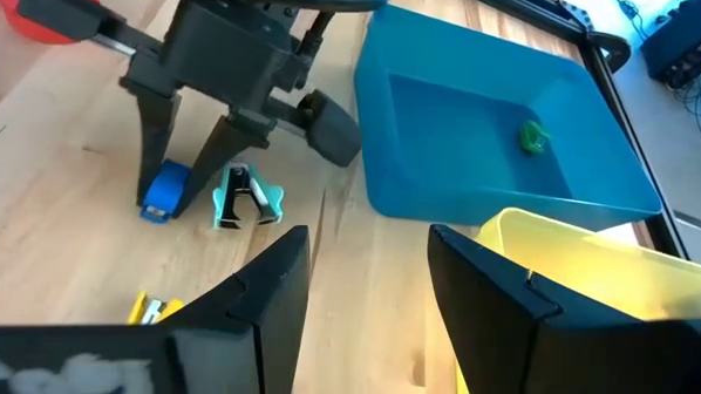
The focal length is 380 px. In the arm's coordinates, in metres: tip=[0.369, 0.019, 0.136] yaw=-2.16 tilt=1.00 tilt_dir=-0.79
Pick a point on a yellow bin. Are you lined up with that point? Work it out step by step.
Yellow bin: at (654, 286)
Spot straight below the gripper: (286, 352)
Offset right in the picture: about 0.321 m
Offset up in the picture: about 0.069 m
Picture right, in the arm's axes = (cos(yaw), sin(yaw)) = (cos(-2.16), sin(-2.16)) = (-0.556, -0.831)
Picture up, in the arm's axes = (-sin(yaw), cos(yaw)) = (0.831, -0.556)
Move = offset right * picture right + offset up * picture up = 0.321 * (-0.556, -0.831) + 0.069 * (0.831, -0.556) = (-0.121, -0.305) m
Target = tip + move = (0.369, 0.019) + (-0.121, -0.305) = (0.248, -0.286) m
Distance to move = sqrt((-0.121)^2 + (-0.305)^2) = 0.328 m
Lined up (within 0.02 m)? 0.328 >= 0.02, so no
